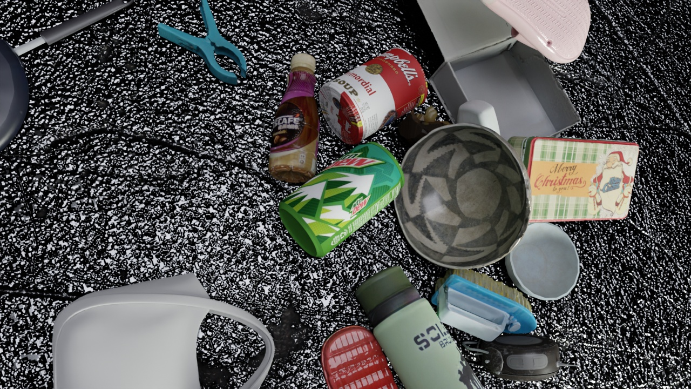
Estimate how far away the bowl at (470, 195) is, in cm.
62.8
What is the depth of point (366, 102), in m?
0.610
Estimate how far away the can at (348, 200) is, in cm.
60.8
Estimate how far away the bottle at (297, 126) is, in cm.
63.3
